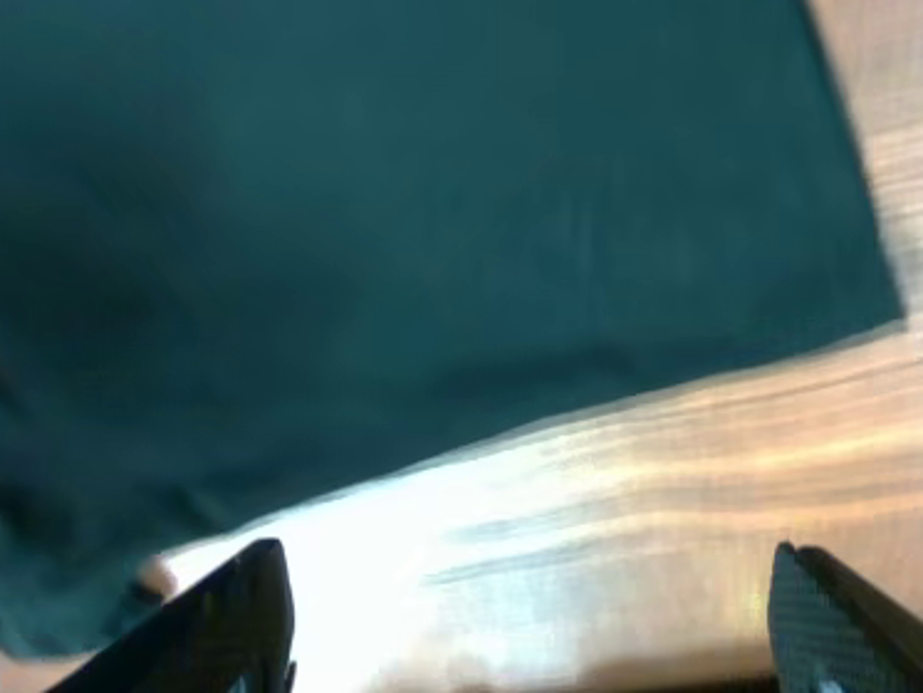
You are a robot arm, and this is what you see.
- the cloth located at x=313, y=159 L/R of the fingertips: left
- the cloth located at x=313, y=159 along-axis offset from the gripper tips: 9 inches
